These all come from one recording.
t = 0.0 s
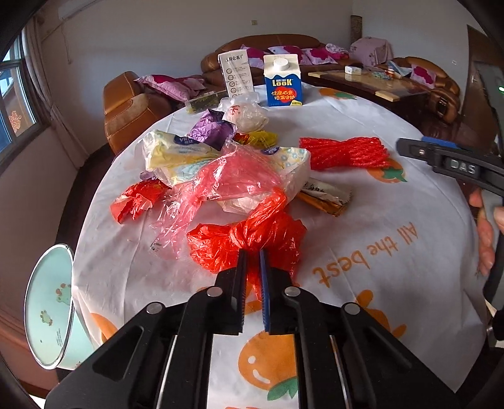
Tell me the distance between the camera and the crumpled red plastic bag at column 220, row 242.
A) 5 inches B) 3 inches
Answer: A)
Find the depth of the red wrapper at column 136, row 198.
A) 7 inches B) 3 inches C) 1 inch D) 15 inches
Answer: A)
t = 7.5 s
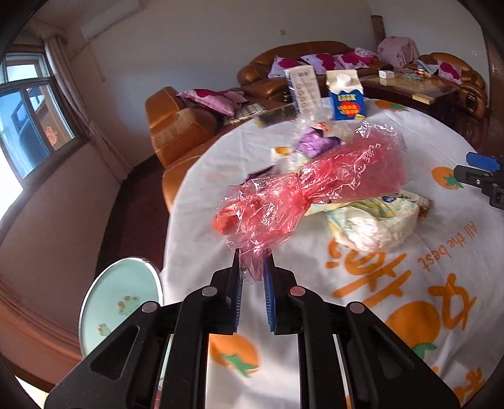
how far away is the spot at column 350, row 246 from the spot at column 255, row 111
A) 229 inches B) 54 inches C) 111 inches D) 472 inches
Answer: B)
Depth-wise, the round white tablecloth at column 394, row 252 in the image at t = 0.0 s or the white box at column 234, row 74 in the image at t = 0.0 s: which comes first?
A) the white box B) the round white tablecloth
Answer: B)
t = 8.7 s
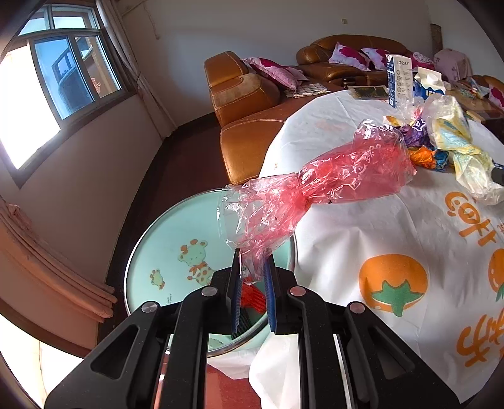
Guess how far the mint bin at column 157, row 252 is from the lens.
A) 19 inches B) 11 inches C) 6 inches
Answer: B)
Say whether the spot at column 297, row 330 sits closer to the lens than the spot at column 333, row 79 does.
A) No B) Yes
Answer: B)
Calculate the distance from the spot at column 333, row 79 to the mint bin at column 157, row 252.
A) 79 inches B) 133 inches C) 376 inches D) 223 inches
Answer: A)
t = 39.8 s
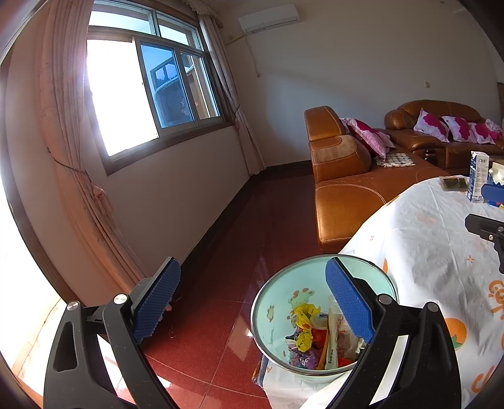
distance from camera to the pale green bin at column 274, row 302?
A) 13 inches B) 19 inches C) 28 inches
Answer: A)
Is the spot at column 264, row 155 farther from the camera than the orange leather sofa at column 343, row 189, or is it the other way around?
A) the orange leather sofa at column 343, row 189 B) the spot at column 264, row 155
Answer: B)
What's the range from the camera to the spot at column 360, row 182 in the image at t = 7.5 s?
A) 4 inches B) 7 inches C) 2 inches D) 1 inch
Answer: A)
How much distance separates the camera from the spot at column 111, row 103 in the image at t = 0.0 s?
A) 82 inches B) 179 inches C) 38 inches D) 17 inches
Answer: C)
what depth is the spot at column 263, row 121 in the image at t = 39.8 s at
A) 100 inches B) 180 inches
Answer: A)
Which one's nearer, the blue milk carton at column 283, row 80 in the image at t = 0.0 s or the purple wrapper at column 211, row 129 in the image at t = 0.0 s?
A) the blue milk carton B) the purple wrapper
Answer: B)
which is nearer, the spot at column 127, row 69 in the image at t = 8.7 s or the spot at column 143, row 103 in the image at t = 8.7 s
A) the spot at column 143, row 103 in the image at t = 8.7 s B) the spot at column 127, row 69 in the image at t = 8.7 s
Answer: B)
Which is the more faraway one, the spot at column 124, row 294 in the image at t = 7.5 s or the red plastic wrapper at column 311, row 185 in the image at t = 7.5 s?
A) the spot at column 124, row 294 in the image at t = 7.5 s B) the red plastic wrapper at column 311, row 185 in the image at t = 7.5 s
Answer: A)
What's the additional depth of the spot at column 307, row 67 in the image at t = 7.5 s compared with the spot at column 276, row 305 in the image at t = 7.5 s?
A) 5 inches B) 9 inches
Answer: B)
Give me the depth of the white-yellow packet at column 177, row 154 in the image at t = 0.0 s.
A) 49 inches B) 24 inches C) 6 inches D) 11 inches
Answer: C)
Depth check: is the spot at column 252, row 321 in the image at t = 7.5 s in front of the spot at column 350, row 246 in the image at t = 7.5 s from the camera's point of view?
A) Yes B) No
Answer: A)
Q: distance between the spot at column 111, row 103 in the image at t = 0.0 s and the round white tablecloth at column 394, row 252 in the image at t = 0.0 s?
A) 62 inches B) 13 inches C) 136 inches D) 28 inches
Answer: A)
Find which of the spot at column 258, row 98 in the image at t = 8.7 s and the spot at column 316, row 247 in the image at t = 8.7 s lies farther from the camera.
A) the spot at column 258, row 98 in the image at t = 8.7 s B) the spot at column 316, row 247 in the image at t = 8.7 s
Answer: A)
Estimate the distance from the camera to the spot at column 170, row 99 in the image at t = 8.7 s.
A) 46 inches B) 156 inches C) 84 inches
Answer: C)
